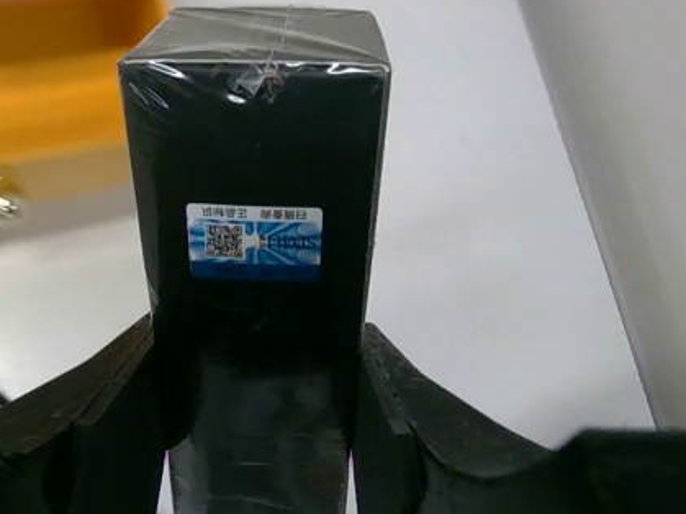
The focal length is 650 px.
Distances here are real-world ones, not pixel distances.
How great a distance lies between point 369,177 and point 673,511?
0.249ft

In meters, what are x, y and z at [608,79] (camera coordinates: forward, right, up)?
(0.689, 0.273, 0.184)

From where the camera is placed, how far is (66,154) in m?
0.320

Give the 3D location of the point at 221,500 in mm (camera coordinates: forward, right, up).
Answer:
(143, -27, -55)

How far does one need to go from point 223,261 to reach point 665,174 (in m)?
0.645

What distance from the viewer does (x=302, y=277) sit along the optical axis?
0.371 feet

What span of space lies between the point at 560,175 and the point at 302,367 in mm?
618

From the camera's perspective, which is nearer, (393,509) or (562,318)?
(393,509)

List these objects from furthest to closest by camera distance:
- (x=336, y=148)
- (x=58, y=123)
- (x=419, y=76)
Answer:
1. (x=419, y=76)
2. (x=58, y=123)
3. (x=336, y=148)

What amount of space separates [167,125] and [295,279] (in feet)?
0.113

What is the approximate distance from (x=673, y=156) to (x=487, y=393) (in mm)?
295

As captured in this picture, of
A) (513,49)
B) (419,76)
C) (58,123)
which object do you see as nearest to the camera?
(58,123)

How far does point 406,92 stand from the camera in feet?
2.053

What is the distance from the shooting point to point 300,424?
131 mm

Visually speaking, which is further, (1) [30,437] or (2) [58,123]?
(2) [58,123]

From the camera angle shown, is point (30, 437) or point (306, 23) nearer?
point (30, 437)

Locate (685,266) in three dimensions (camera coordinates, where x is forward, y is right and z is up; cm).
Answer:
(66.0, 33.5, -0.9)

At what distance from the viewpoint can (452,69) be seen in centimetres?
65.6

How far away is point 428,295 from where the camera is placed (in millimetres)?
586

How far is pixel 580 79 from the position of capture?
2.353ft

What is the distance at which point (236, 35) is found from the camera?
10.8 cm

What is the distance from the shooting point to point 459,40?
0.668 m

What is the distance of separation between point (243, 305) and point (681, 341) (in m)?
0.672
